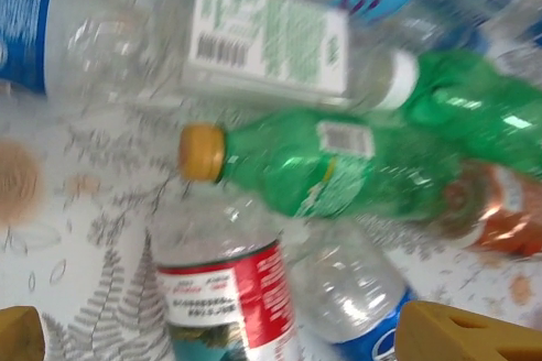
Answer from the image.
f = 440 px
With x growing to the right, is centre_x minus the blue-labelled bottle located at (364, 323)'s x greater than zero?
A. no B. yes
A
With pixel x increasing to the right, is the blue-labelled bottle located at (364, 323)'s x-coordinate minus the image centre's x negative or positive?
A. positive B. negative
A
